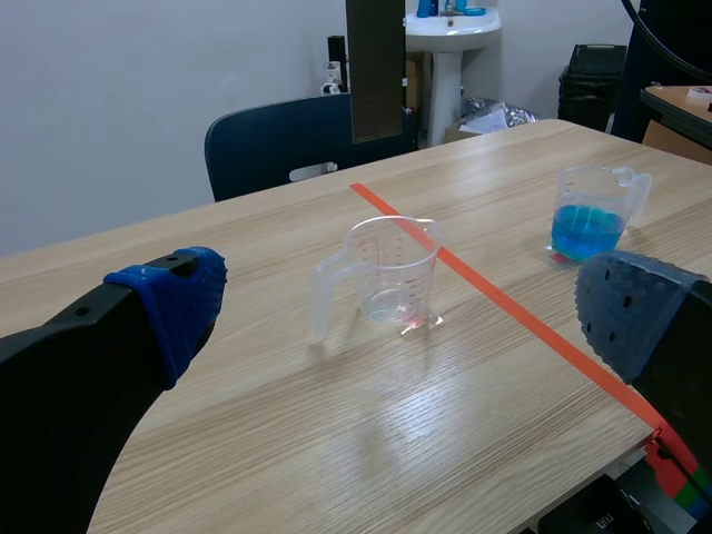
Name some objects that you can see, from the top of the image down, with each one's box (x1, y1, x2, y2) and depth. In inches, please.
1. white pedestal sink: [406, 8, 502, 146], 90.9 in
2. black trash bin: [558, 44, 626, 131], 87.5 in
3. dark blue chair: [205, 93, 415, 201], 33.5 in
4. cardboard box: [444, 122, 479, 144], 95.9 in
5. clear plastic measuring cup: [552, 167, 652, 260], 19.5 in
6. clear plastic measuring cup: [312, 216, 442, 339], 18.9 in

